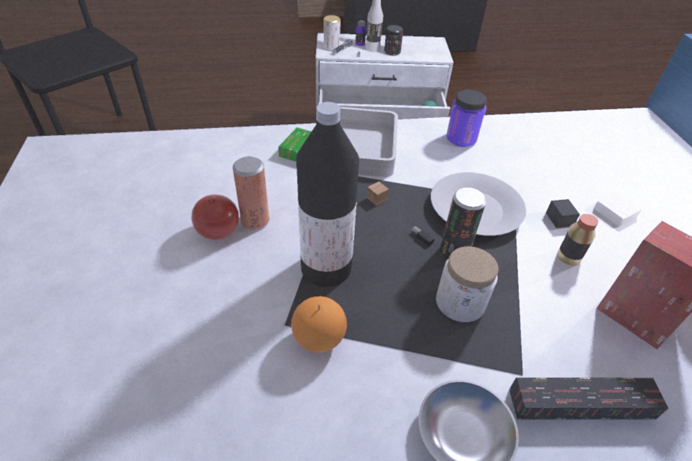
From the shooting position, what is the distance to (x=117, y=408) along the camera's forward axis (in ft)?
2.13

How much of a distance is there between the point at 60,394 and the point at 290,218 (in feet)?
1.50

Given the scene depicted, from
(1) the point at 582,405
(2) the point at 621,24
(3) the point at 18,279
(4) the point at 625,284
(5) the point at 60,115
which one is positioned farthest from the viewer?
(2) the point at 621,24

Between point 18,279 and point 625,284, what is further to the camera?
point 18,279

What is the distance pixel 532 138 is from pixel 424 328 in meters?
0.62

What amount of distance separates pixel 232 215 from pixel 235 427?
14.01 inches

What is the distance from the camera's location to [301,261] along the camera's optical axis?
0.80 metres

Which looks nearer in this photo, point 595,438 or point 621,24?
point 595,438

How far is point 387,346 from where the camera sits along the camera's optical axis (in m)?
0.73

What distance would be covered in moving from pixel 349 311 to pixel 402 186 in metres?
0.33

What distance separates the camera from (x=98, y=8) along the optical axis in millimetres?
3546

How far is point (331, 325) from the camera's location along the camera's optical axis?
2.211 ft

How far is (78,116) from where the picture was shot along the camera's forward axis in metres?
2.54

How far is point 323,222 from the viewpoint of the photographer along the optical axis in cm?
70.0

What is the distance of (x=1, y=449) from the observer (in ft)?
1.99

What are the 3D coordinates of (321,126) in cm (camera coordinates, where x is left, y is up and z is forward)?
(3.1, 13.4, 62.1)

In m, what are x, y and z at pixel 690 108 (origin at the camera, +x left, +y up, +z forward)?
(-0.813, 0.288, 1.137)
